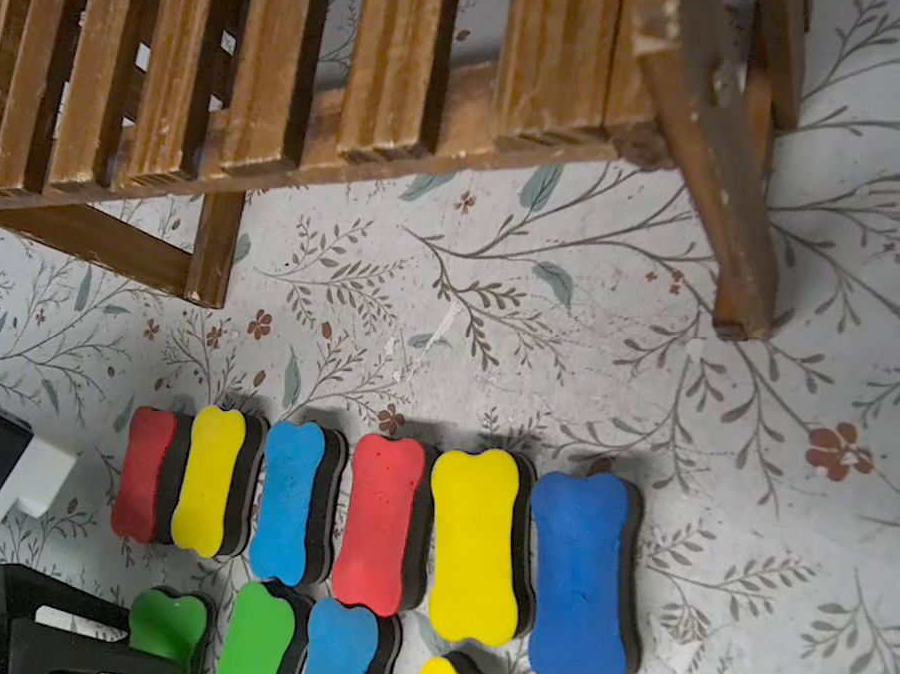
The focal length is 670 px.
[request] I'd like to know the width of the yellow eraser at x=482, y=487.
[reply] 3.7 cm
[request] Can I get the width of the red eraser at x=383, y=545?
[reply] 3.7 cm
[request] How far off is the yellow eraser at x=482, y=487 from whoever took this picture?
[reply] 27.2 cm
